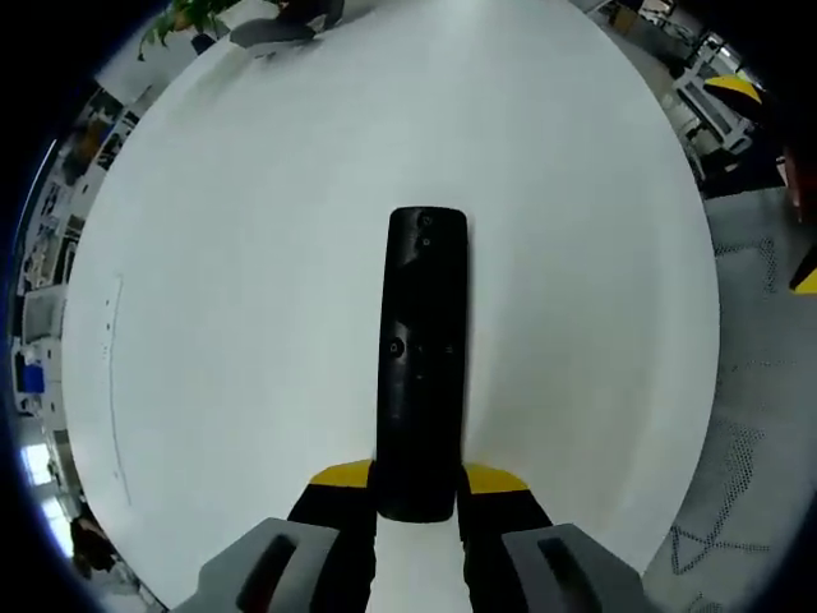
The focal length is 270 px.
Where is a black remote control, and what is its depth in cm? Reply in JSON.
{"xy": [421, 377], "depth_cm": 10.7}
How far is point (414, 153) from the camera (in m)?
0.141
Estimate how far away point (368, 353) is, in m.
0.132
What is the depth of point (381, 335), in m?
0.111
